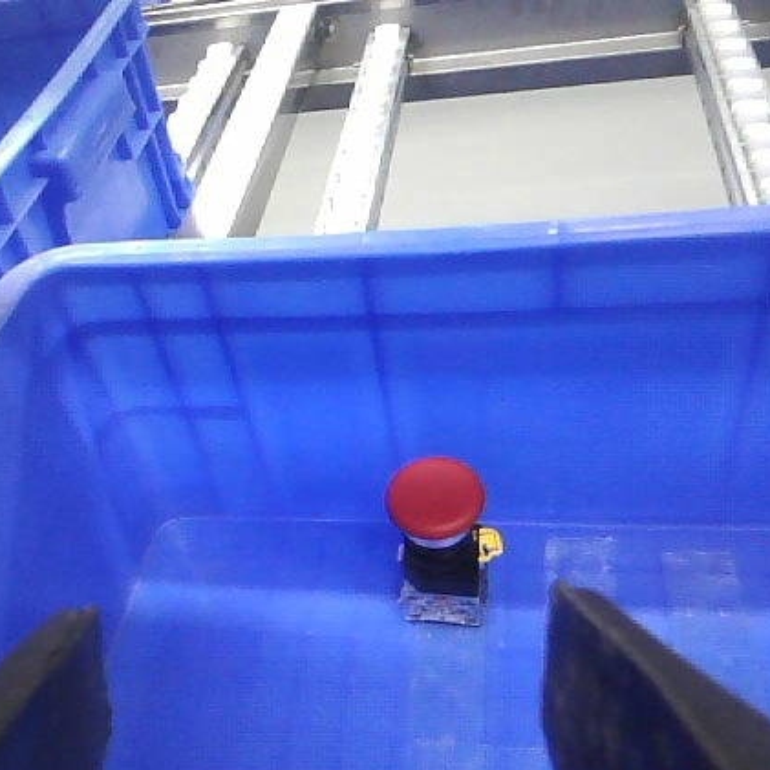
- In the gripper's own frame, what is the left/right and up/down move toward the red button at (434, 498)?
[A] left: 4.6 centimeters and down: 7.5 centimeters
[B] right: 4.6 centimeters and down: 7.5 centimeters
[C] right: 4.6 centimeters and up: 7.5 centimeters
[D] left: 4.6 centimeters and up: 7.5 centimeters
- B
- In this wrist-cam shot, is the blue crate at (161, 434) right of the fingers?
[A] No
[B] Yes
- A
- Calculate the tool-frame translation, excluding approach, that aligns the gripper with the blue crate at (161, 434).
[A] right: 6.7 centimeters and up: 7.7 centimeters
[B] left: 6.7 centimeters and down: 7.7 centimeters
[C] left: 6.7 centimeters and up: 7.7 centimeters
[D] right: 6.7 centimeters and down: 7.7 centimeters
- B
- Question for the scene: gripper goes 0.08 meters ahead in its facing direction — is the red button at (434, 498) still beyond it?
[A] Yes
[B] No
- A
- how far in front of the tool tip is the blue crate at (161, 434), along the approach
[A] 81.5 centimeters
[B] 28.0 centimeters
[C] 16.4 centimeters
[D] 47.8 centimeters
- B
